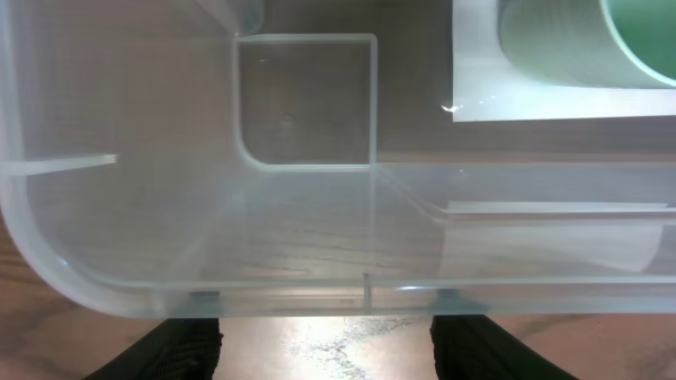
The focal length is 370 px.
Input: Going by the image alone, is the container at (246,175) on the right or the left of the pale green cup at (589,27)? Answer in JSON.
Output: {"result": "left"}
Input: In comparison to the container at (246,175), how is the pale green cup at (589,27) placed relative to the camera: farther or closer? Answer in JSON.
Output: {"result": "closer"}
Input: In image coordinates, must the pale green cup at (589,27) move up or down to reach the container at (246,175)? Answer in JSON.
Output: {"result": "down"}
